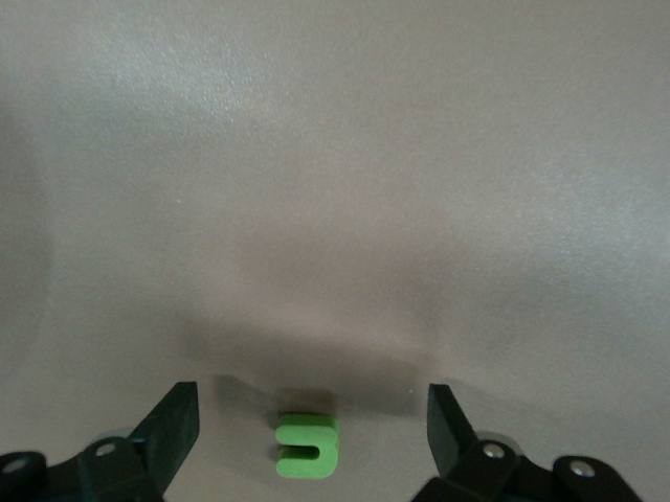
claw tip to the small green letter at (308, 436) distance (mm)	13
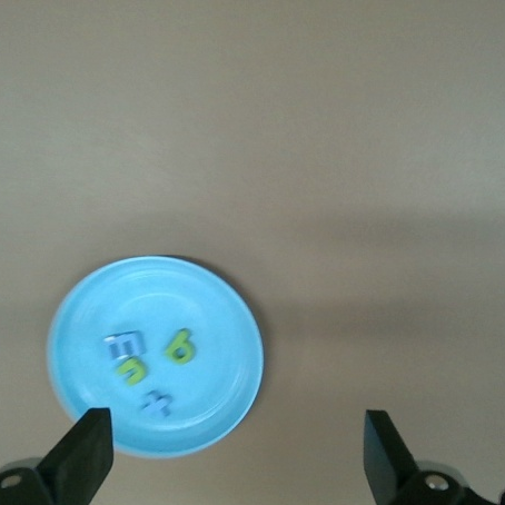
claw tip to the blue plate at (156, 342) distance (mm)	276
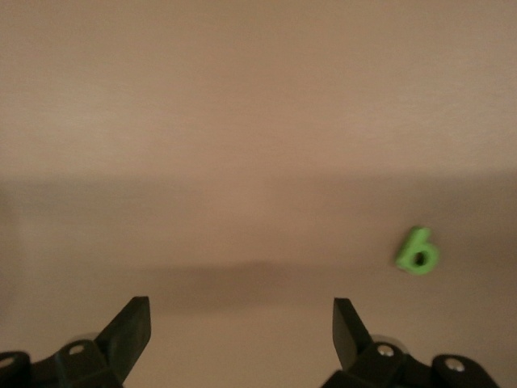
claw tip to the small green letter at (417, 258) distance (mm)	145
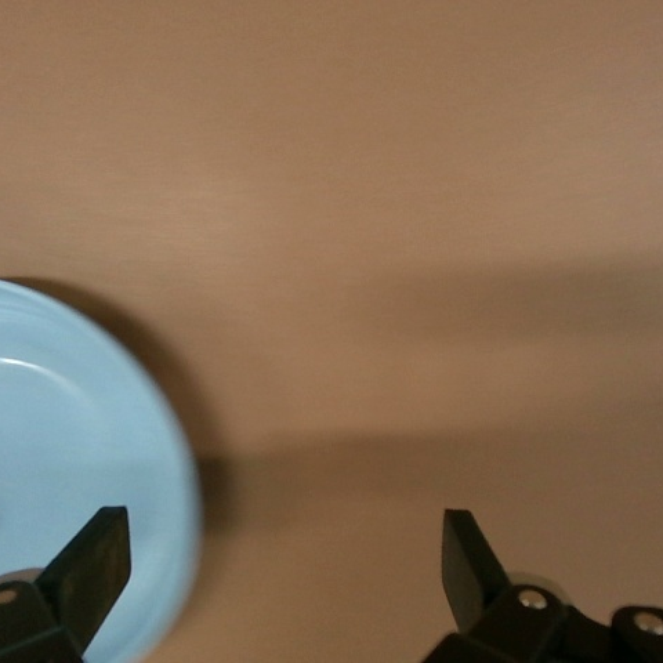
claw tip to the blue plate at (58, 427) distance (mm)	141
